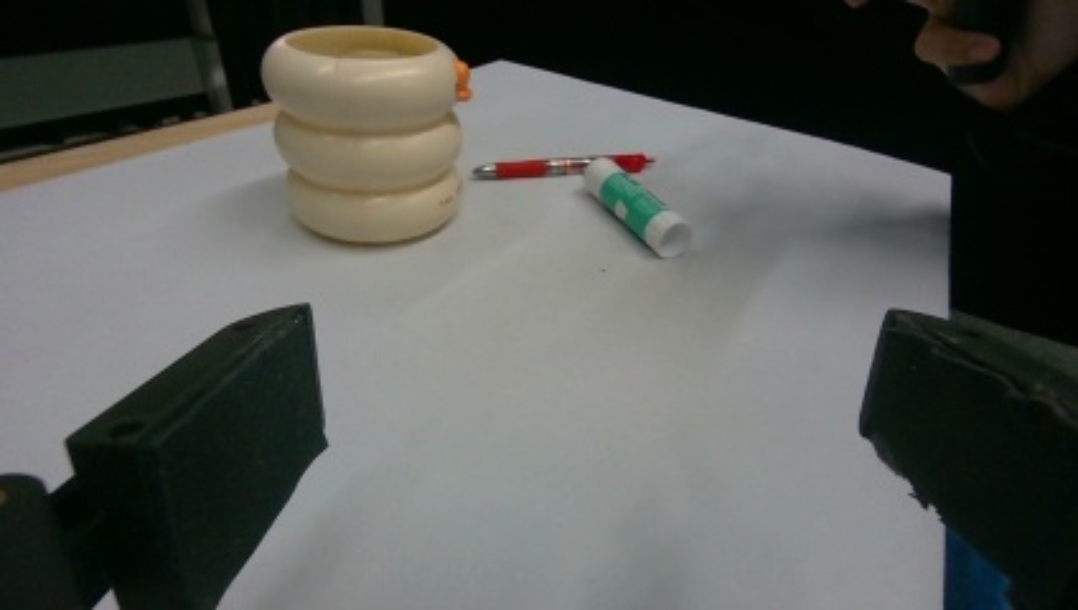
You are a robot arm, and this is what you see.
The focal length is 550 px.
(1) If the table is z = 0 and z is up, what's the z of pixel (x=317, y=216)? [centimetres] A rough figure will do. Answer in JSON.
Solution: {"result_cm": 2}
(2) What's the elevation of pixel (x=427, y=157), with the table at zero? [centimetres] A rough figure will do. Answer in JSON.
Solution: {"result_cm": 5}
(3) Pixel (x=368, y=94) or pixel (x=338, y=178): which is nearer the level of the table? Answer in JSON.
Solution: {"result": "pixel (x=338, y=178)"}
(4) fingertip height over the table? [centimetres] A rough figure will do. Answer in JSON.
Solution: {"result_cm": 10}
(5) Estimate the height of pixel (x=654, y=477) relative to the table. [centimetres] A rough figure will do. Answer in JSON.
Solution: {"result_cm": 0}
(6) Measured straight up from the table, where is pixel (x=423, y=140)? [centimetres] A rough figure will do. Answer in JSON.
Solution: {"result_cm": 6}
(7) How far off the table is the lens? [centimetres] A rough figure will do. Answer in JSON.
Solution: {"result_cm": 17}
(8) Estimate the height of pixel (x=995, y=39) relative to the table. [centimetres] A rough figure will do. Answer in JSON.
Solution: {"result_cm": 13}
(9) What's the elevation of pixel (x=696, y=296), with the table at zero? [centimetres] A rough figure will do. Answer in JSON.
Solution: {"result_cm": 0}
